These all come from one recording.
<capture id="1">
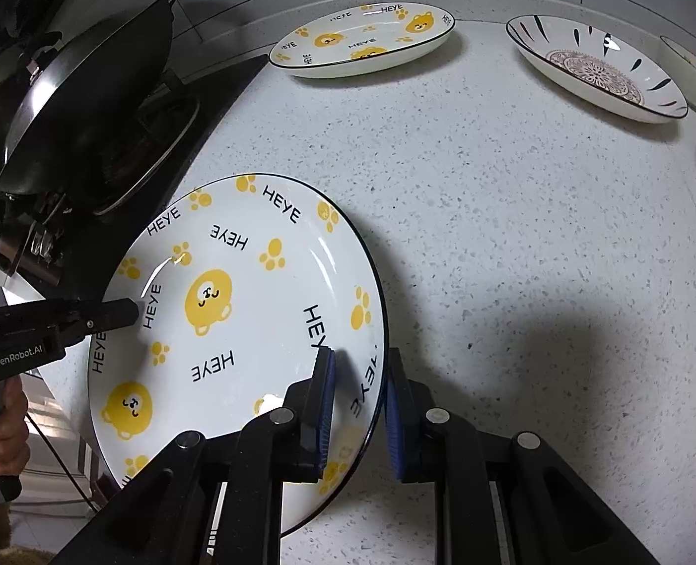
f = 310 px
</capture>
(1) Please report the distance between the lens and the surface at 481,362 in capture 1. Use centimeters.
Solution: 12.1
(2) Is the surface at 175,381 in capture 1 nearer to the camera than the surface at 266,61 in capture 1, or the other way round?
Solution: surface at 175,381 in capture 1
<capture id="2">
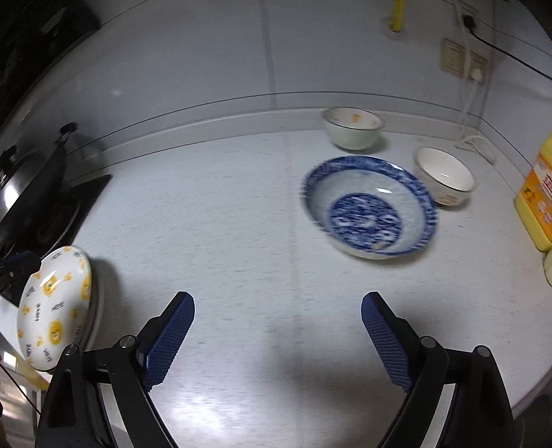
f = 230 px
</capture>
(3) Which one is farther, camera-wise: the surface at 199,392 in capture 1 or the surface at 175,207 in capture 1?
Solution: surface at 175,207 in capture 1
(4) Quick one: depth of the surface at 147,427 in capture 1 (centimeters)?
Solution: 14.6
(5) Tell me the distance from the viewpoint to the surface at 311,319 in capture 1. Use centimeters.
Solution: 14.6
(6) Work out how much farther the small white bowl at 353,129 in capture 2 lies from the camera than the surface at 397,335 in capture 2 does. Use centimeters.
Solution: 29.1
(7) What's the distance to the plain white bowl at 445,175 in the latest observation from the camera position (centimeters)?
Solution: 34.2
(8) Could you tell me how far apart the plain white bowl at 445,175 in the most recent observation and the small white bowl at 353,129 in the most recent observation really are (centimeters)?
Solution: 20.8
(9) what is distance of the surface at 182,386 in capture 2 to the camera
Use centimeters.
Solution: 16.4
